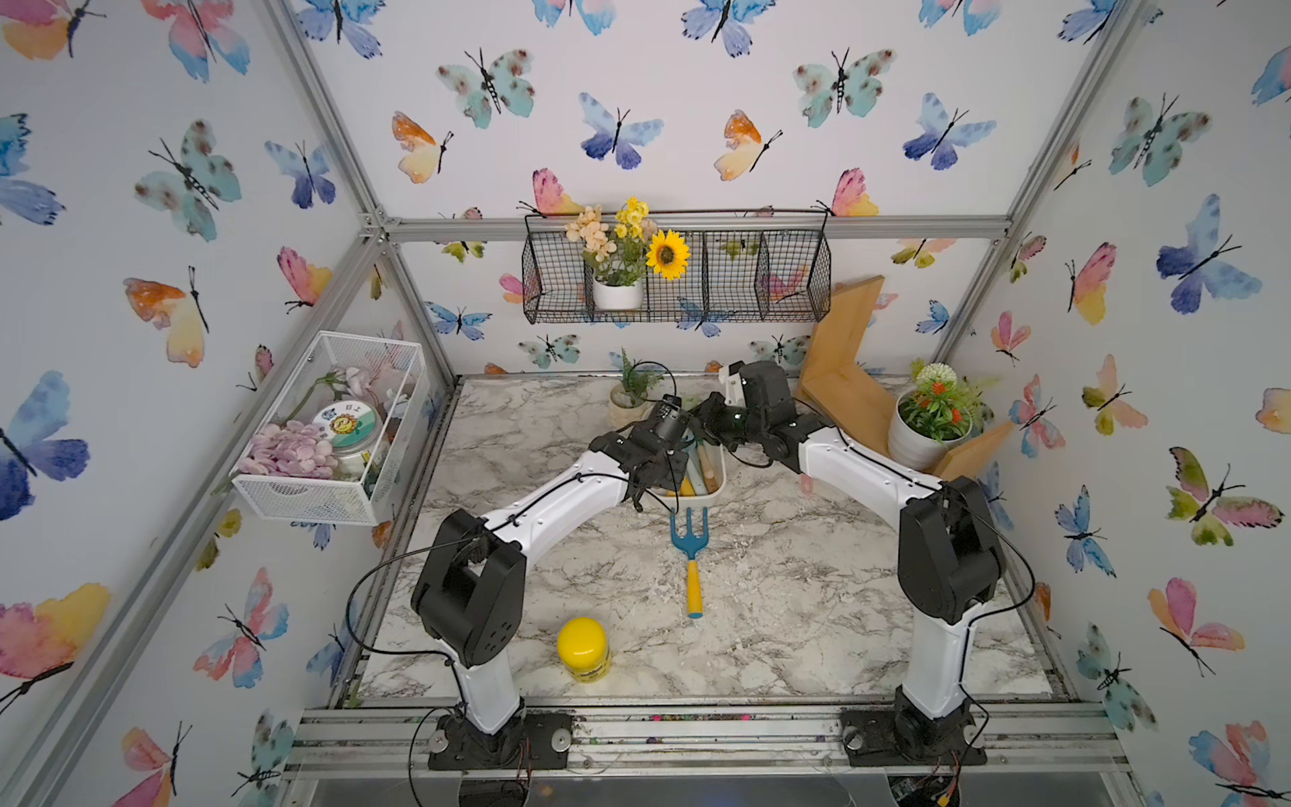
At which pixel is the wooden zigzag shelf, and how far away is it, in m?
(859, 401), 1.089 m
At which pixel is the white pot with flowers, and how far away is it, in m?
(616, 252), 0.881 m
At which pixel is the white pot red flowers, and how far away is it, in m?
(940, 411), 0.841 m
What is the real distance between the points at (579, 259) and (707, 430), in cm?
37.8
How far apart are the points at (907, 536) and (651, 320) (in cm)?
60.6
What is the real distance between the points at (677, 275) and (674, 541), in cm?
48.4
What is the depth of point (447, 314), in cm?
112.5
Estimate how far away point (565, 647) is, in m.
0.74
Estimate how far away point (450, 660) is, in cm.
52.2
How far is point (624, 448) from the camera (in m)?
0.64
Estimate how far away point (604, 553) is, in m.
0.95
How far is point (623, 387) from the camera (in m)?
1.10
